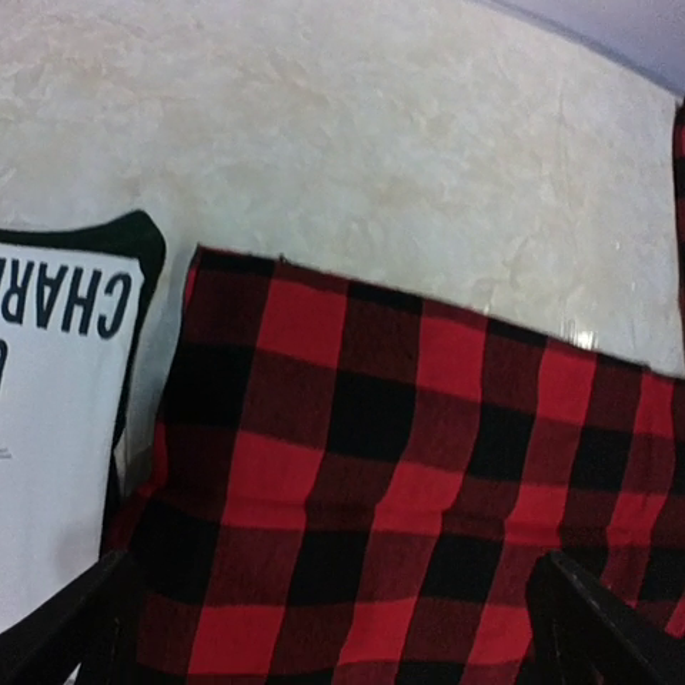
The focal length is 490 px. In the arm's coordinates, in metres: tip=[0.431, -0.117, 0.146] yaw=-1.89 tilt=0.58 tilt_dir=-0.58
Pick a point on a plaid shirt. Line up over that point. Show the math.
Plaid shirt: pixel (423, 471)
Going straight down, the gripper lands at: (293, 491)
Offset right in the picture ≈ 0.065 m
Offset up in the picture ≈ 0.004 m
Picture right, in the arm's axes = (cos(yaw), sin(yaw)) = (cos(-1.89), sin(-1.89)) = (-0.314, -0.949)
Picture up, in the arm's axes = (-sin(yaw), cos(yaw)) = (0.949, -0.314)
Move = offset right * picture right + offset up * picture up = 0.065 * (-0.314, -0.949) + 0.004 * (0.949, -0.314) = (-0.017, -0.063) m
Goal = tip + move = (0.431, -0.117) + (-0.017, -0.063) = (0.414, -0.180) m
Distance to move = sqrt((-0.017)^2 + (-0.063)^2) = 0.065 m
Lined up before the move (within 0.02 m)? 0.065 >= 0.02, so no
